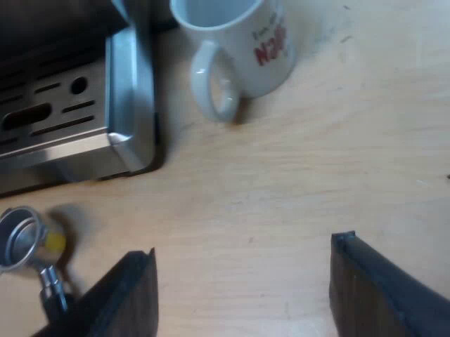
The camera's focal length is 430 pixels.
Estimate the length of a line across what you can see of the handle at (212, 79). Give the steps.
Actual size: about 6.9 cm
Opposite edges: (201, 46), (226, 121)
Apparent size = sqrt((226 - 201)^2 + (121 - 46)^2) = 79 px
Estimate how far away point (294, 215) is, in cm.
34.5
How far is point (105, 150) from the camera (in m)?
0.365
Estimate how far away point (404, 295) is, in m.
0.085
